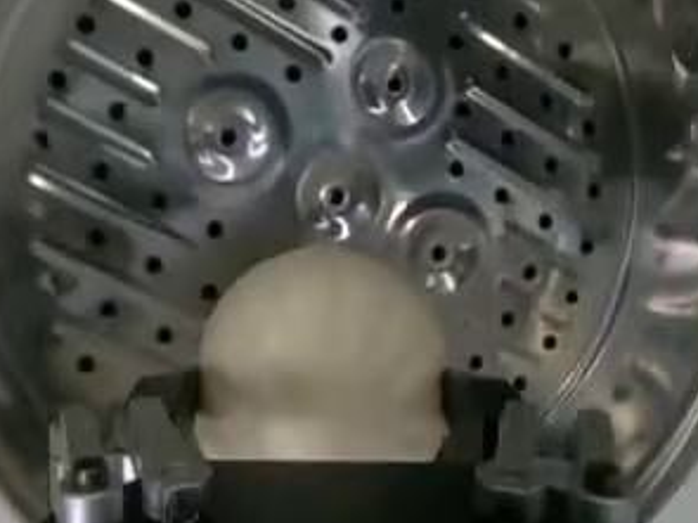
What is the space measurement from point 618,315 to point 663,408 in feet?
0.18

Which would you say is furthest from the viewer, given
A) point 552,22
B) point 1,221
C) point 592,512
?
point 552,22

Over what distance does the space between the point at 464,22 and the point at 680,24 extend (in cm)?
8.3

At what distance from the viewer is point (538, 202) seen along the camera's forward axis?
1.115 ft

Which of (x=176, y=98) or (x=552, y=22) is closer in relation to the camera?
(x=176, y=98)

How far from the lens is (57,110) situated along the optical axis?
0.895ft

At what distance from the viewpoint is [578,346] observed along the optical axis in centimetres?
35.6

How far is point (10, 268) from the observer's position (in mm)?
266

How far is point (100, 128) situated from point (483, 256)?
165 mm

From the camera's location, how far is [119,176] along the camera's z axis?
284mm

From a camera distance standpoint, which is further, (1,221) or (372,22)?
(372,22)

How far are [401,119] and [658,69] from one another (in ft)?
0.36

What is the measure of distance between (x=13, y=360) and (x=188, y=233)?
78 millimetres

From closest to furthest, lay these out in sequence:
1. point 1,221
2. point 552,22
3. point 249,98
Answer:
point 1,221 → point 249,98 → point 552,22

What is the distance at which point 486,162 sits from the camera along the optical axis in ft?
1.08

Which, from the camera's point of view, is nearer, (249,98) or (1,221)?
(1,221)

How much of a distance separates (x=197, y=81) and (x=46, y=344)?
113 mm

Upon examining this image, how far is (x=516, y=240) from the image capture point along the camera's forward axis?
339 mm

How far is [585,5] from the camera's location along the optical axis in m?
0.33

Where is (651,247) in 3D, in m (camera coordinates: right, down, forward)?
(0.129, -0.007, 0.346)

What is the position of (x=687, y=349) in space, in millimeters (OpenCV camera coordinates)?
(131, 33, 317)

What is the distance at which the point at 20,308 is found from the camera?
269 millimetres

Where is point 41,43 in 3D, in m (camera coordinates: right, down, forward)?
(-0.110, -0.077, 0.263)
